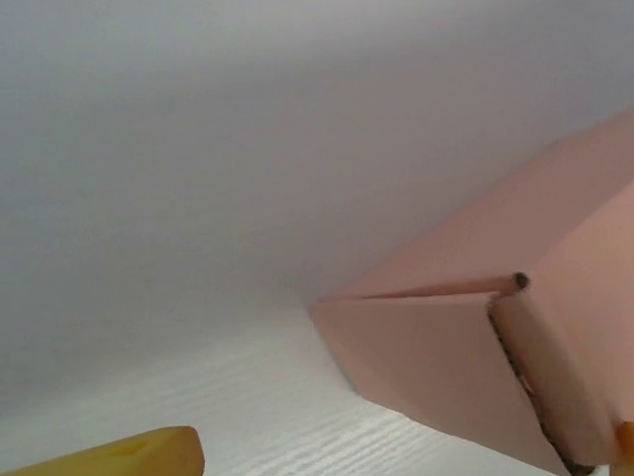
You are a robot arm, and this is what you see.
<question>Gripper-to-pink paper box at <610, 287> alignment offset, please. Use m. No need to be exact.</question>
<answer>Right by 0.04 m; up by 0.03 m.</answer>
